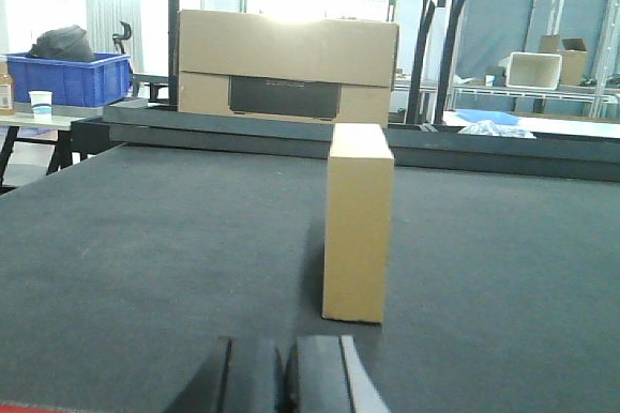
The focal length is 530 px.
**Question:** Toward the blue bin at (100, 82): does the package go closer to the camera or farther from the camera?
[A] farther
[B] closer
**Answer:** [A] farther

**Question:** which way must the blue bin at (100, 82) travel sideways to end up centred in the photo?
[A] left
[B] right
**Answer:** [B] right

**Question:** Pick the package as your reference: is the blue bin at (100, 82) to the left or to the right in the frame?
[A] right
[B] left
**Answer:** [B] left

